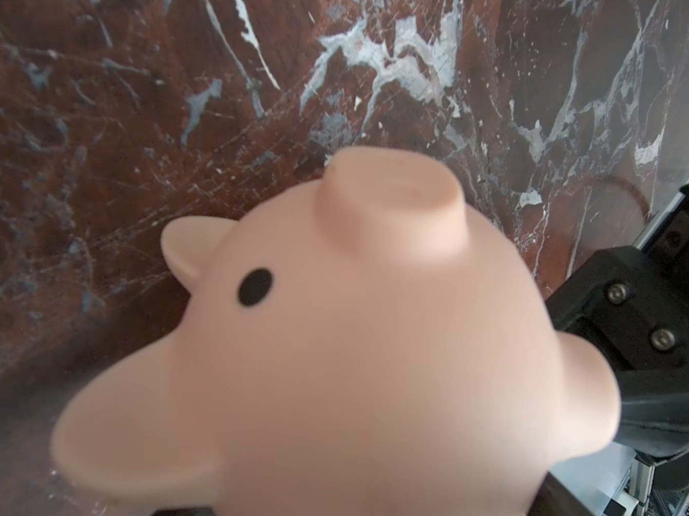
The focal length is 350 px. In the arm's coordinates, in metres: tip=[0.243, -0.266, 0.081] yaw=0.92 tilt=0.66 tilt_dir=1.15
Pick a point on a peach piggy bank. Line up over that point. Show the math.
Peach piggy bank: pixel (279, 389)
Spot straight below the gripper: (372, 488)
Gap right in the image ≈ -0.027 m
Gap up in the image ≈ 0.045 m
Image right, in the arm's axes = (cos(yaw), sin(yaw)) = (cos(0.92), sin(0.92)) = (0.606, 0.796)
Image up, in the arm's axes = (-sin(yaw), cos(yaw)) = (-0.796, 0.606)
Move = gap right · image right + gap up · image up = -0.027 · (0.606, 0.796) + 0.045 · (-0.796, 0.606) = (-0.052, 0.006) m
Goal = tip + move = (0.243, -0.266) + (-0.052, 0.006) = (0.191, -0.260) m
Length of the move = √((-0.052)² + 0.006²) = 0.052 m
Lined up already (within 0.02 m)? 0.052 ≥ 0.02, so no
